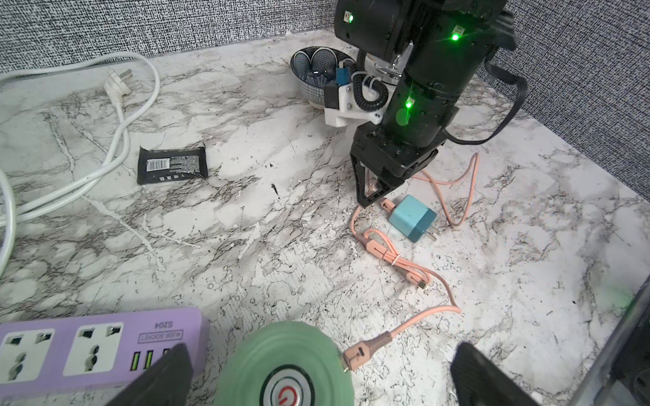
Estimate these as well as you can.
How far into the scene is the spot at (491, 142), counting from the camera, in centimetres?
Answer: 47.4 centimetres
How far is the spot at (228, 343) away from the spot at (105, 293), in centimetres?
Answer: 12.7 centimetres
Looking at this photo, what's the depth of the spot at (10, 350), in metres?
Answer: 0.187 metres
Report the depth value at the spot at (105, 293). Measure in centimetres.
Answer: 24.4 centimetres
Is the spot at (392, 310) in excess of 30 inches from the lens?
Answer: no
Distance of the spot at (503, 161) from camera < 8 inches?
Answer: no
